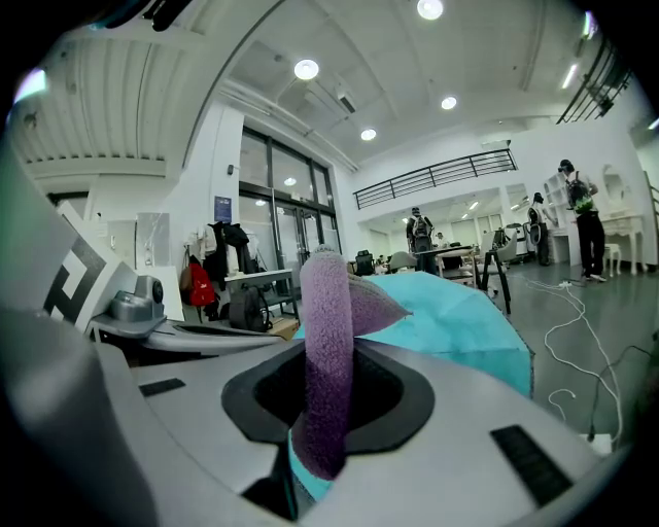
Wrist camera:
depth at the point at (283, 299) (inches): 74
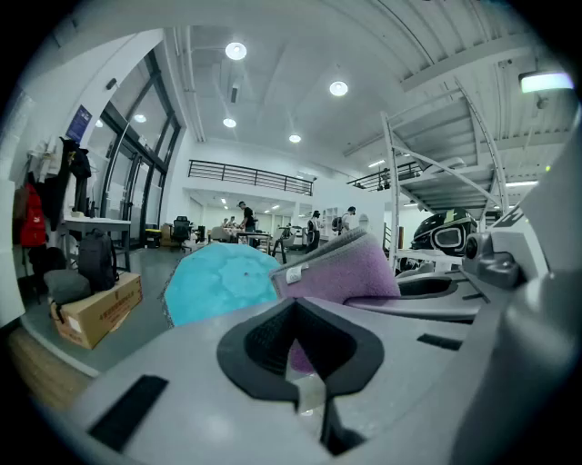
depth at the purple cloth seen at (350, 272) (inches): 4
